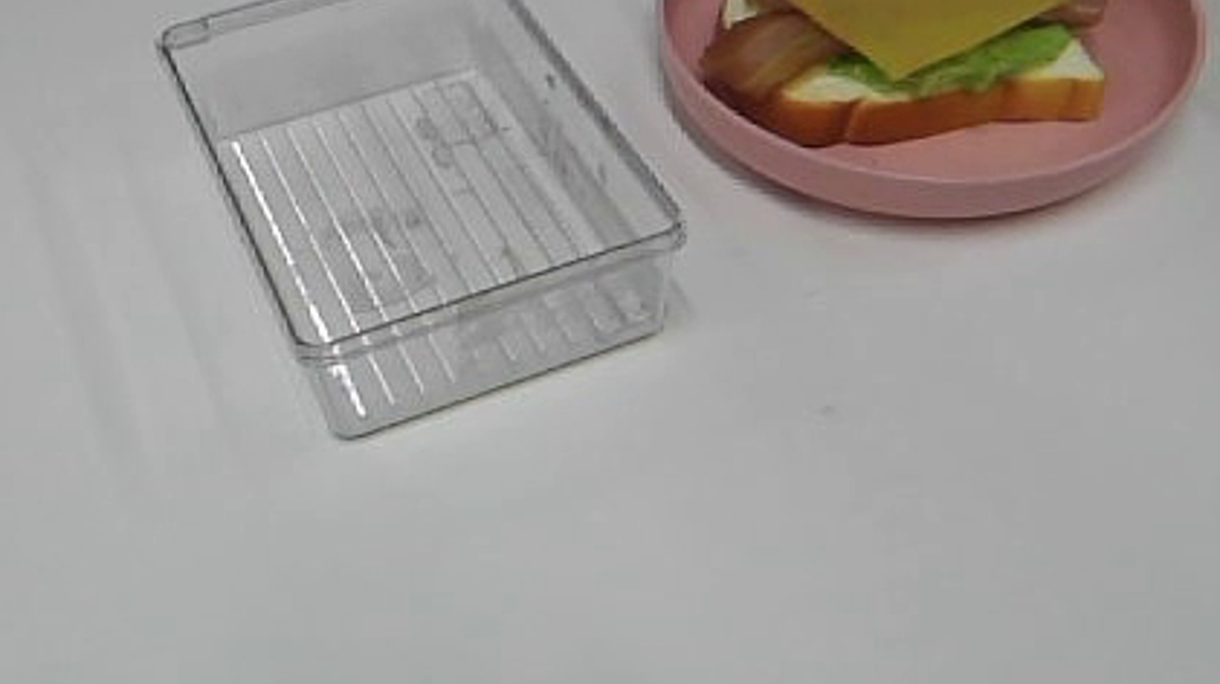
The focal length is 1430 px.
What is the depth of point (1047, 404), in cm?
47.0
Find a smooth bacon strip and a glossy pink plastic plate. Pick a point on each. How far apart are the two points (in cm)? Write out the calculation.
Smooth bacon strip: pixel (757, 56), depth: about 55.2 cm
Glossy pink plastic plate: pixel (1007, 166), depth: about 54.0 cm
Offset across the image: about 10.2 cm
Depth offset = 55.2 - 54.0 = 1.2 cm
Straight-line distance = sqrt(offset across the image^2 + depth offset^2) = sqrt(10.2^2 + 1.2^2) = 10.3 cm
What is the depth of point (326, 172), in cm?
56.0
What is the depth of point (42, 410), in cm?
48.4
